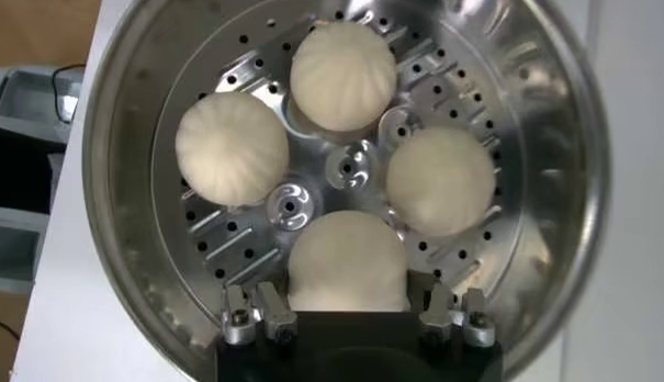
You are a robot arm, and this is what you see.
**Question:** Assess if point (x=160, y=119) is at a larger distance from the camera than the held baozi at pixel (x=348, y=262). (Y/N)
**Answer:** Y

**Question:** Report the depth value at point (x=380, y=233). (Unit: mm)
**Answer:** 229

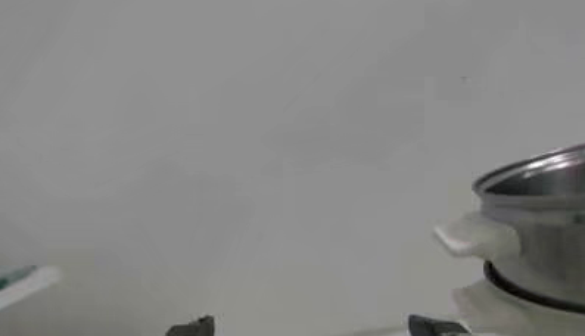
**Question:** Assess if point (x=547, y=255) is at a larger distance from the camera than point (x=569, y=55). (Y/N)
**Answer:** N

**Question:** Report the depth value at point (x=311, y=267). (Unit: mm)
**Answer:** 683

